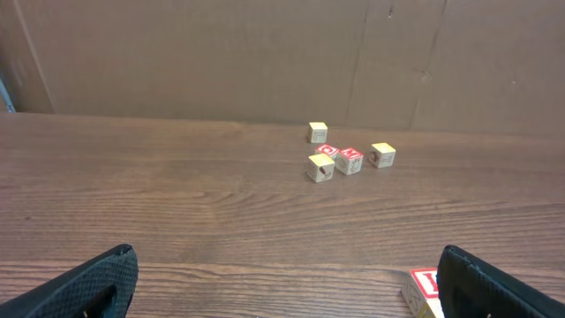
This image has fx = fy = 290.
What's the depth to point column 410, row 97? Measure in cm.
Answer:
60.4 cm
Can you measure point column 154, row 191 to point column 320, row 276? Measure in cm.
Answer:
25.0 cm
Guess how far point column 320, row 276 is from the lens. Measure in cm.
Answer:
29.0 cm
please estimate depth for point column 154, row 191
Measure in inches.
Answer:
15.5 in
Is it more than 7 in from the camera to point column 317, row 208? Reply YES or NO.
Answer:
YES
